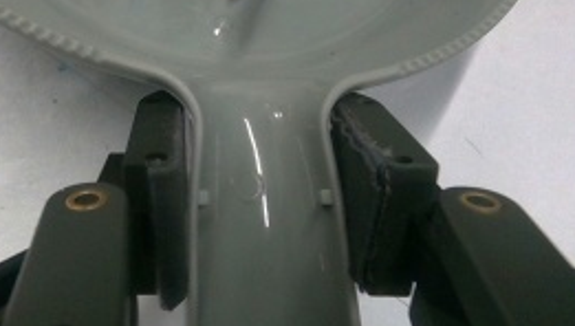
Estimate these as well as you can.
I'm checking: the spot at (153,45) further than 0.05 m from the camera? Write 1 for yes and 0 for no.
1

